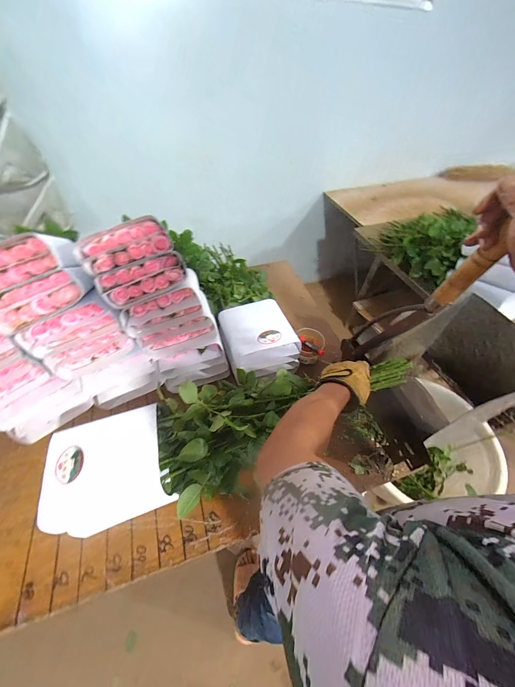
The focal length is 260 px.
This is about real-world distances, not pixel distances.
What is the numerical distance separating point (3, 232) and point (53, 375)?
87.1cm

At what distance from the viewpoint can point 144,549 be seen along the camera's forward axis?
21.30 inches

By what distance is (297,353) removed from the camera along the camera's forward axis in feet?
2.406

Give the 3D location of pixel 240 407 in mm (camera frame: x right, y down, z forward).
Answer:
(-36, 137, 565)

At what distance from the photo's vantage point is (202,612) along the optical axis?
101.5 centimetres

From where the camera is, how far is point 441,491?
1.095m

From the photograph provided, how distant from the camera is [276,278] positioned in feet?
3.308

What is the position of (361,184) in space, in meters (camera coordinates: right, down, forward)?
(0.581, -0.883, 1.463)

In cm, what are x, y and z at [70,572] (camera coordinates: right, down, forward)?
(-36.6, 44.7, 51.4)

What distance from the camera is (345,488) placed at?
0.741 ft

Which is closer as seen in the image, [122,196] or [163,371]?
[163,371]

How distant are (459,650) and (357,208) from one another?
65.14 inches

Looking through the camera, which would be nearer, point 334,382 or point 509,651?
point 509,651

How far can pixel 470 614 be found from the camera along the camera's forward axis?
0.103 m

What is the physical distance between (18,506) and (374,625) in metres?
0.769

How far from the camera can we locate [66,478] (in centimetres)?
48.3

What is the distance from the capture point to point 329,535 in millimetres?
157

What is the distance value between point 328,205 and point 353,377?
131.1 cm

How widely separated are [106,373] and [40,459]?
245 millimetres

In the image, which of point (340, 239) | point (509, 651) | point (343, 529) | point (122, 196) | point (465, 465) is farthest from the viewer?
point (340, 239)

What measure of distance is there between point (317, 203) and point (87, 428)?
153.1cm

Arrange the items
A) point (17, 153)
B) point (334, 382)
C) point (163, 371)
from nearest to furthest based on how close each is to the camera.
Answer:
point (334, 382), point (163, 371), point (17, 153)

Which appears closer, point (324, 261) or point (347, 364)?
point (347, 364)
